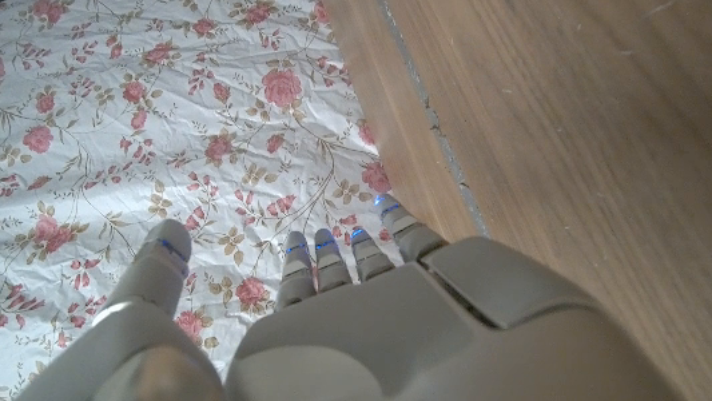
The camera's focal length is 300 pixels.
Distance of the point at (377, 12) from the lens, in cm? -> 37 cm
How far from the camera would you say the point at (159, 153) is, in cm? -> 59 cm
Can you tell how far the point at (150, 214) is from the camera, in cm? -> 54 cm
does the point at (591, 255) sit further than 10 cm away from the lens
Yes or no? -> Yes
